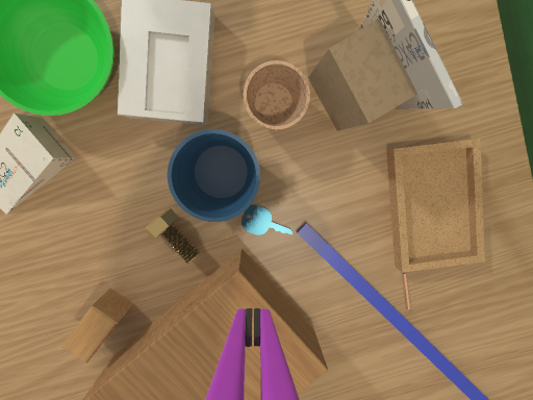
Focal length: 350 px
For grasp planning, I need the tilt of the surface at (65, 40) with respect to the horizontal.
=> 0 degrees
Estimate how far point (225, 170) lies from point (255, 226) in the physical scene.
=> 5.4 cm
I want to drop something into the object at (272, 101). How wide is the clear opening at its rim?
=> 4.3 cm
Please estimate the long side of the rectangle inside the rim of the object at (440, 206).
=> 9.2 cm
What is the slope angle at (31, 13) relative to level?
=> 49 degrees
